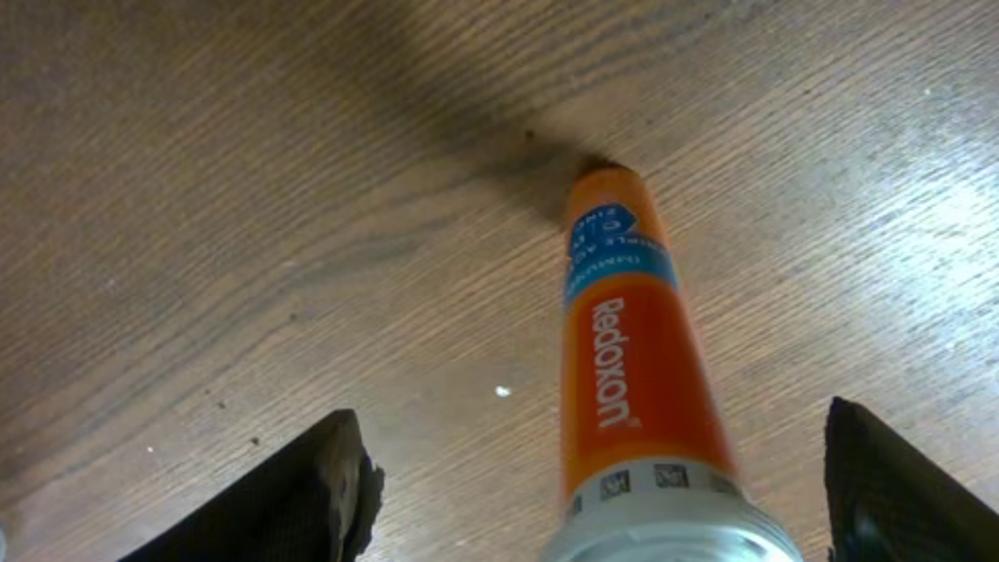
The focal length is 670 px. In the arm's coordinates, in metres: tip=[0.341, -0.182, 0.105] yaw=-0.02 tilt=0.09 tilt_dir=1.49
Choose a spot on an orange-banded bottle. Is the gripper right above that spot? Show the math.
Orange-banded bottle: at (662, 516)
Going straight down, the gripper lands at: (566, 447)
Error right in the picture ≈ 0.010 m
Error up in the picture ≈ 0.009 m, after correcting for the viewing angle (in raw pixels, the point is below the landing spot)
Picture right, in the arm's axes = (cos(yaw), sin(yaw)) = (cos(-0.02), sin(-0.02)) = (1.000, -0.020)
Picture up, in the arm's axes = (-sin(yaw), cos(yaw)) = (0.020, 1.000)
Move = error right * picture right + error up * picture up = 0.010 * (1.000, -0.020) + 0.009 * (0.020, 1.000) = (0.010, 0.009) m
Goal = tip + move = (0.341, -0.182) + (0.010, 0.009) = (0.351, -0.173) m
Length of the move = sqrt(0.010^2 + 0.009^2) = 0.013 m
Lined up (within 0.02 m)? 0.013 < 0.02, so yes
